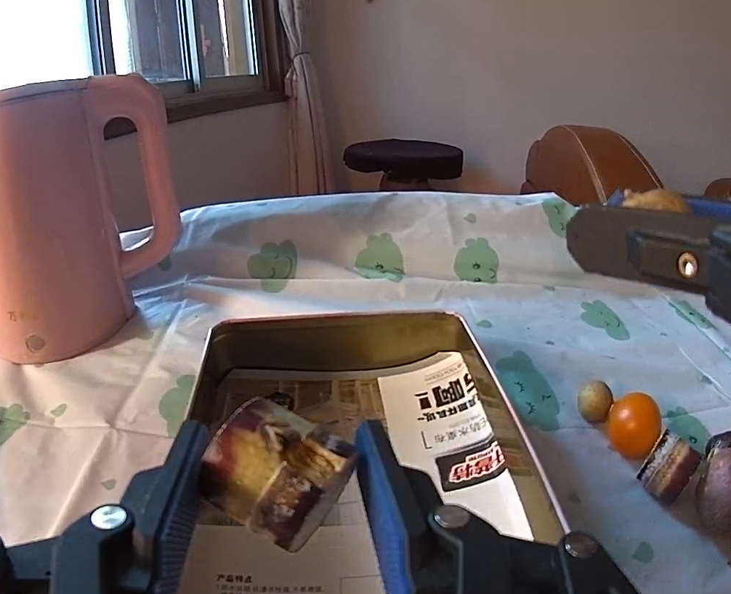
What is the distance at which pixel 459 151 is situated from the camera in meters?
2.069

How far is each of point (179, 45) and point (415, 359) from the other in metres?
1.800

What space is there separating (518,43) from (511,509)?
8.312ft

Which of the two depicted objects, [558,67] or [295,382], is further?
[558,67]

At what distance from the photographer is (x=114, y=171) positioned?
115.0cm

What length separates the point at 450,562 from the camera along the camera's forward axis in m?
0.071

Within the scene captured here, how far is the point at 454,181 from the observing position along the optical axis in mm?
2503

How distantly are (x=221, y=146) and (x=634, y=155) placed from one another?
1.590 meters

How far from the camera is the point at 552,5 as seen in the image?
190.7 cm

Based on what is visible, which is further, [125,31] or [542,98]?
[542,98]

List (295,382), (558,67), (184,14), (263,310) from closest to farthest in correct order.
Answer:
(295,382), (263,310), (184,14), (558,67)

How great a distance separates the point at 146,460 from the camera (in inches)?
8.07

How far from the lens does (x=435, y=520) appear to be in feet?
0.256

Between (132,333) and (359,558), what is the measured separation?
0.257m

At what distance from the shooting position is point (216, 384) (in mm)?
250

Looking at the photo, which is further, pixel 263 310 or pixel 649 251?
pixel 263 310

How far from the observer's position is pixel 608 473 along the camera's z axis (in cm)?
20.8

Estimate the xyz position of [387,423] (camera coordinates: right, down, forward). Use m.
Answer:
(0.014, 0.070, 0.243)

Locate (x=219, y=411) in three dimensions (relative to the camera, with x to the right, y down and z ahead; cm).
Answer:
(-8.4, 6.7, 24.1)

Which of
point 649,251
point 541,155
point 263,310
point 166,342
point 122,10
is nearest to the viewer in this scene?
point 649,251

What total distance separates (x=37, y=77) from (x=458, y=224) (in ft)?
4.033

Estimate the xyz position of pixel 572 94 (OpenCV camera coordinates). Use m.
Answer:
(1.202, -1.115, 2.116)

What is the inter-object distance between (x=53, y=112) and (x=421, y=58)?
2404mm
